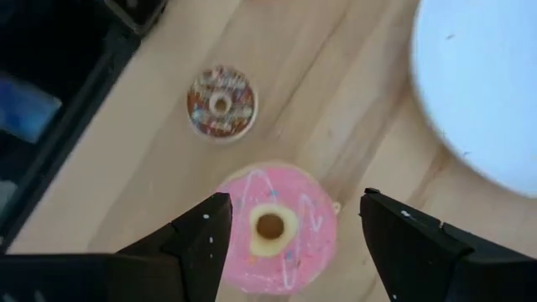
distance from fingertips to the small chocolate-sprinkled donut seen at (220, 102) = 9.2 cm
in-plane offset from the gripper axis to the pink donut seen at (273, 226) = left 0.8 cm and down 5.0 cm
the pink donut seen at (273, 226) forward distance from tips along the gripper's pointing direction = 5.1 cm
